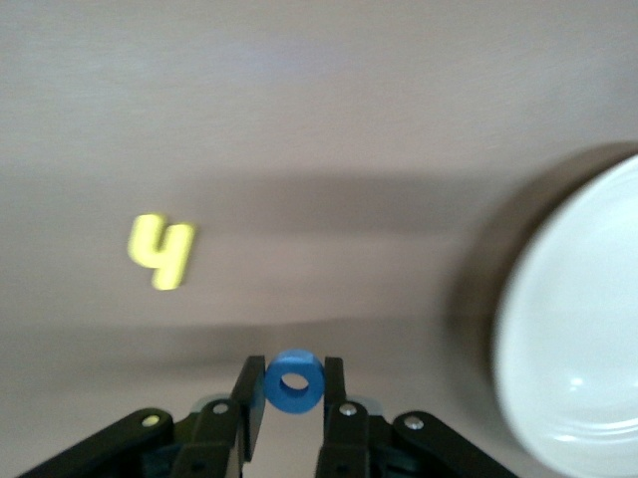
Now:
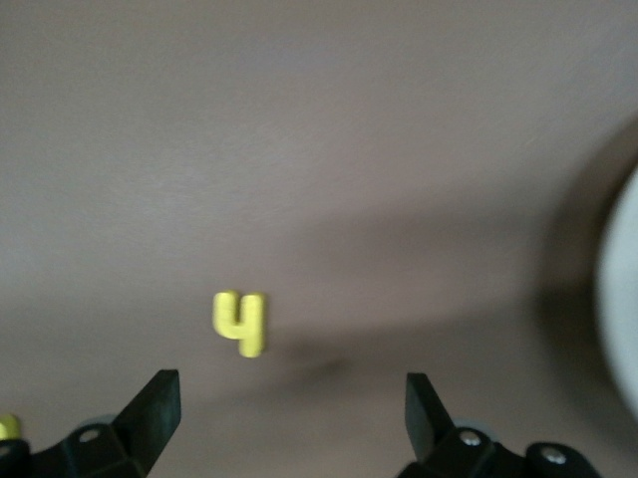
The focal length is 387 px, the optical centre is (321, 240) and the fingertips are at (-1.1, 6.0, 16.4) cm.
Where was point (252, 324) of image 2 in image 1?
[173, 255]
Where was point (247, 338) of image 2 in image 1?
[164, 268]
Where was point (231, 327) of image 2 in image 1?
[149, 253]
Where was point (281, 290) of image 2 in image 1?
[214, 226]
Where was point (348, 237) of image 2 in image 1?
[297, 189]
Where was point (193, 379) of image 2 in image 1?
[92, 301]
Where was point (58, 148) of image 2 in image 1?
out of view
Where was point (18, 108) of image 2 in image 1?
out of view
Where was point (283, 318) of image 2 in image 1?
[210, 255]
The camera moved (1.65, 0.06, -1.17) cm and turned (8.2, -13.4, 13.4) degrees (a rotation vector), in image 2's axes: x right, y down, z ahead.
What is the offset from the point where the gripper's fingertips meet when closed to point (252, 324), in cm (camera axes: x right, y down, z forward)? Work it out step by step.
Match in image 1: (173, 255)
Lens distortion: small
With the camera's turn undone = (173, 255) rotated by (-8.2, 13.4, -13.4) degrees = (281, 331)
Disparity in x = 281 - 252 = 29 px
Pixels from centre = 281 - 321 = -40 px
Depth = (focal length · move right - pixels from centre · move ahead) / disparity = (387 · 1.65 - (-40) · (-1.17)) / 29 = (638.55 - 46.8) / 29 = 591.75 / 29 = 20.4 cm
Right of the camera = (x - centre x) · depth / focal length = (252 - 321) · 20.4 / 387 = -3.6 cm
Down from the camera = (y - centre y) · depth / focal length = (324 - 240) · 20.4 / 387 = 4.4 cm
From the fingertips = (right, down, depth) - fingertips = (-3.6, 4.4, 20.4) - (-1.1, 6.0, 16.4) = (-2.5, -1.6, 4.0) cm
Is that point where the fingertips would close? no
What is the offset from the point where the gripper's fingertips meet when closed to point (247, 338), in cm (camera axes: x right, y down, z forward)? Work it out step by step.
Match in image 1: (164, 268)
Lens distortion: small
With the camera's turn undone = (164, 268) rotated by (-8.2, 13.4, -13.4) degrees = (275, 345)
Disparity in x = 275 - 247 = 28 px
Pixels from centre = 275 - 321 = -46 px
Depth = (focal length · move right - pixels from centre · move ahead) / disparity = (387 · 1.65 - (-46) · (-1.17)) / 28 = (638.55 - 53.82) / 28 = 584.73 / 28 = 20.9 cm
Right of the camera = (x - centre x) · depth / focal length = (247 - 321) · 20.9 / 387 = -4.0 cm
Down from the camera = (y - centre y) · depth / focal length = (338 - 240) · 20.9 / 387 = 5.3 cm
From the fingertips = (right, down, depth) - fingertips = (-4.0, 5.3, 20.9) - (-1.1, 6.0, 16.4) = (-2.9, -0.7, 4.5) cm
Is that point where the fingertips would close? no
